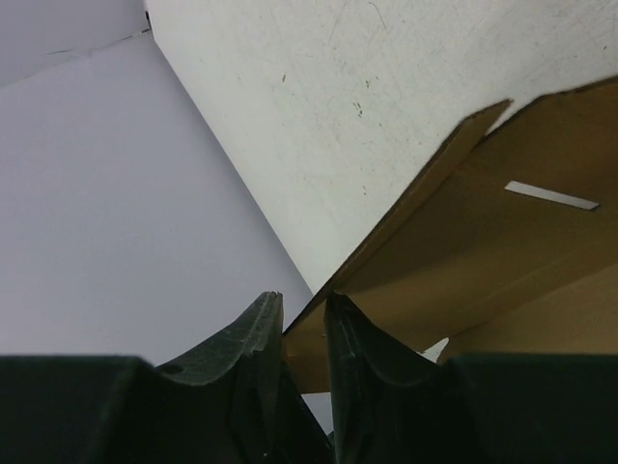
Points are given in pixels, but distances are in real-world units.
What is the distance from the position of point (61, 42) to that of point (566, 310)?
0.837 metres

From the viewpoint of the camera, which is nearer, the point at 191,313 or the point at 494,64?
the point at 494,64

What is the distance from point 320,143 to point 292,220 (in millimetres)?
237

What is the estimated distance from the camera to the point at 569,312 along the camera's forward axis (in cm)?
18.0

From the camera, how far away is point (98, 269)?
0.686m

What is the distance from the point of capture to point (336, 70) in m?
0.272

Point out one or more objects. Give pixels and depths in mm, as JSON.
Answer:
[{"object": "box", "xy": [483, 242], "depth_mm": 145}]

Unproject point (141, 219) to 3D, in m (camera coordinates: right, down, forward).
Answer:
(-0.312, -0.020, 0.714)

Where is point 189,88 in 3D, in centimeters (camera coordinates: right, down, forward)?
(-22.1, -26.8, 71.4)

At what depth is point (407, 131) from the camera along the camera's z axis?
240mm

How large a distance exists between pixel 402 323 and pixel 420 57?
13.9 centimetres

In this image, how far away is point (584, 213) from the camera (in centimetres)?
13.9

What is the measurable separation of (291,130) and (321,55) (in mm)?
130

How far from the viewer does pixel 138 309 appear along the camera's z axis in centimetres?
69.2

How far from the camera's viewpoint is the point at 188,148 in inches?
29.65

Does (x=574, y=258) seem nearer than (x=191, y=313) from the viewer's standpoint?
Yes

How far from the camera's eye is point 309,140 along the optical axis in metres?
0.374

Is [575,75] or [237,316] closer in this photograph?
[575,75]
